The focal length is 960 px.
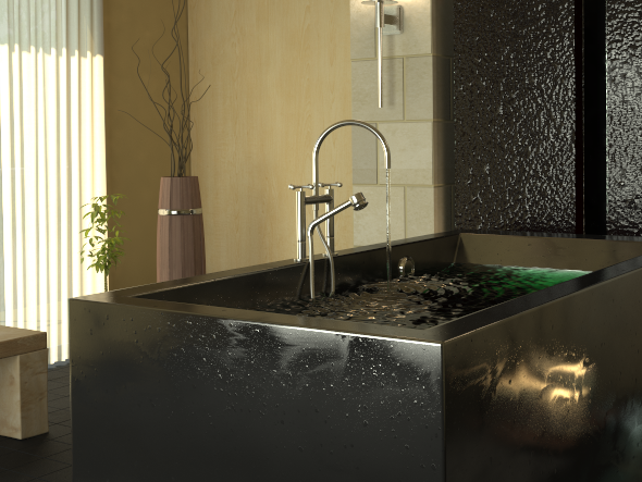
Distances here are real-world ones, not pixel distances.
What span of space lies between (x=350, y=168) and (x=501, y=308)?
3.04 metres

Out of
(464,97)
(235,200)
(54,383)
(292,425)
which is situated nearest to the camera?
(292,425)

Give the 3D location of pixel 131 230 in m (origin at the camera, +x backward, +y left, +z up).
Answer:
(-5.50, 1.07, 0.06)

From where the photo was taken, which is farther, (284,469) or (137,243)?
(137,243)

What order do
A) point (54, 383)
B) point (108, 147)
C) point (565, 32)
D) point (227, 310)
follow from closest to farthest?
1. point (227, 310)
2. point (565, 32)
3. point (54, 383)
4. point (108, 147)

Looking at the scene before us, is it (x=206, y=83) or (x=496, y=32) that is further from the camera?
(x=206, y=83)

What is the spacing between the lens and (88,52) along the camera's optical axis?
16.9 ft

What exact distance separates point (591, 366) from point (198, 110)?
3.74 meters

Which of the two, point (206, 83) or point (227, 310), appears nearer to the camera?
point (227, 310)

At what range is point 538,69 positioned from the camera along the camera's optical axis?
4193 mm

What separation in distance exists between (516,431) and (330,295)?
1.14m

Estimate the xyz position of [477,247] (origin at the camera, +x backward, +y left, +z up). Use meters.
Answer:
(-3.93, -0.64, -0.03)

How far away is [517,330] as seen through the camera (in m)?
2.13

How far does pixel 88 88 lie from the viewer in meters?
5.16

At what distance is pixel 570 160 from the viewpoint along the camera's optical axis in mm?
4147

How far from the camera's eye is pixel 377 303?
299 cm

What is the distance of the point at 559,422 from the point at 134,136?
3679 mm

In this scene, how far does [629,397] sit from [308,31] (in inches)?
122

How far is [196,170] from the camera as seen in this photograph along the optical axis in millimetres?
5838

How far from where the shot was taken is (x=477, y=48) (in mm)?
4351

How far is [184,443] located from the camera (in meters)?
2.27

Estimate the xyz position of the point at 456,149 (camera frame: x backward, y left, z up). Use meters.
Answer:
(-4.46, -0.63, 0.43)

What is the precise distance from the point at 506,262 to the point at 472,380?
193cm
